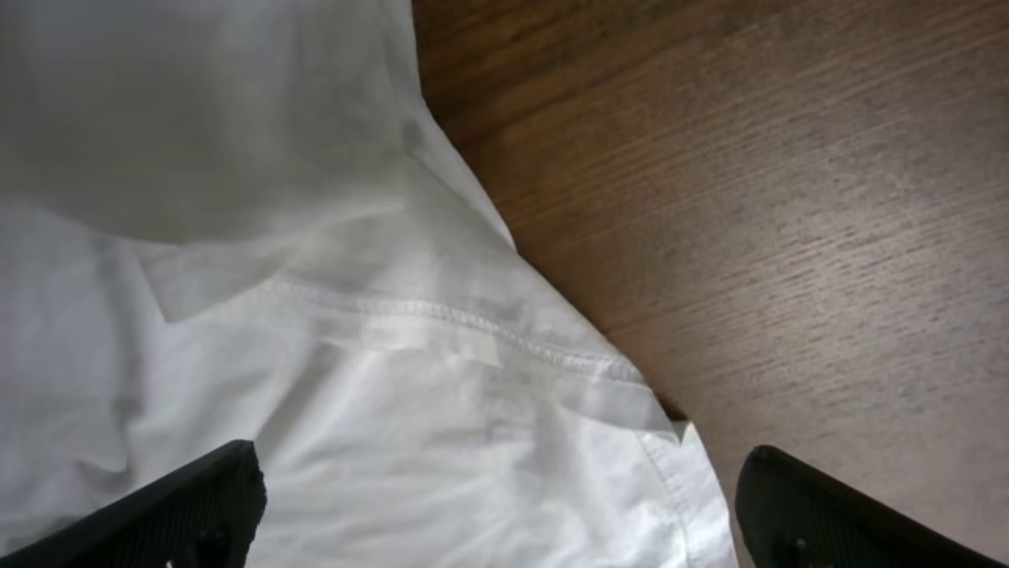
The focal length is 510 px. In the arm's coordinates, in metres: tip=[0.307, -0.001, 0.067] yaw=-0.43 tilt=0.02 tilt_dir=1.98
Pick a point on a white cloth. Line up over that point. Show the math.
White cloth: pixel (355, 338)
Where the gripper would land: (505, 295)
Error right in the image ≈ -0.050 m
Error up in the image ≈ -0.016 m
Image right, in the arm's axes = (cos(yaw), sin(yaw)) = (cos(-0.43), sin(-0.43)) = (0.909, -0.417)
Image up, in the arm's axes = (-sin(yaw), cos(yaw)) = (0.417, 0.909)
Move = error right × image right + error up × image up = -0.050 × (0.909, -0.417) + (-0.016) × (0.417, 0.909) = (-0.052, 0.006) m
Goal = tip + move = (0.307, -0.001) + (-0.052, 0.006) = (0.255, 0.005) m
Length of the move = √((-0.052)² + 0.006²) = 0.052 m
Lined up before the move (within 0.02 m)? 0.052 ≥ 0.02, so no
